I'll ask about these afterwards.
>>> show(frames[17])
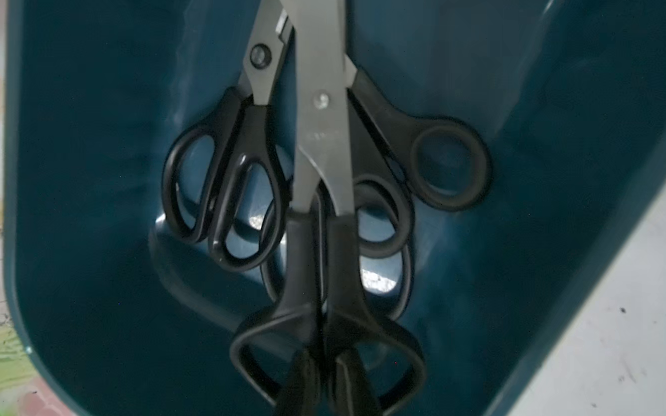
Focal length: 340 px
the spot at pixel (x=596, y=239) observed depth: 8.4 centimeters.
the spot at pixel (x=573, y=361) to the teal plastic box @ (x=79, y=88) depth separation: 4.4 centimeters.
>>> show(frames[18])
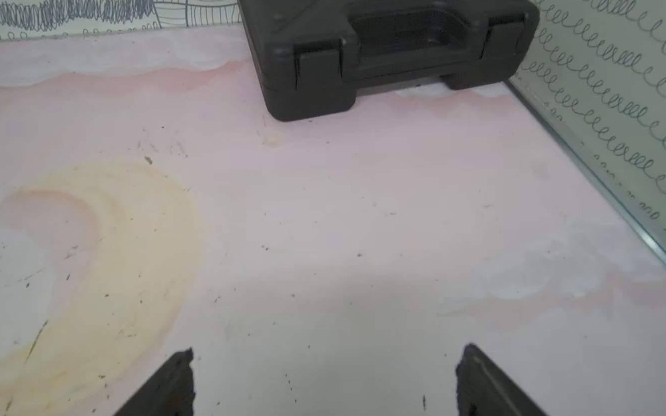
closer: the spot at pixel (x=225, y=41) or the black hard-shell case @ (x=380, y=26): The black hard-shell case @ (x=380, y=26).
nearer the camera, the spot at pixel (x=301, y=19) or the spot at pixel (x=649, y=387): The spot at pixel (x=649, y=387).
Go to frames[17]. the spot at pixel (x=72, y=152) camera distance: 12.6 centimeters.
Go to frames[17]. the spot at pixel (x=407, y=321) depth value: 16.8 centimeters.
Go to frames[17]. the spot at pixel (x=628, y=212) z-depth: 7.8 centimeters.
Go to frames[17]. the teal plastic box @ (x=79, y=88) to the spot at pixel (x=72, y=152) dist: 2.4 centimeters.
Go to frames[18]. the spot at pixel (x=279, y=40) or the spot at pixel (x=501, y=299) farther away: The spot at pixel (x=279, y=40).
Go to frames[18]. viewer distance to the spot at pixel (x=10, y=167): 22.8 centimeters.
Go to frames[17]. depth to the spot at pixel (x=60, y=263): 14.0 centimeters.
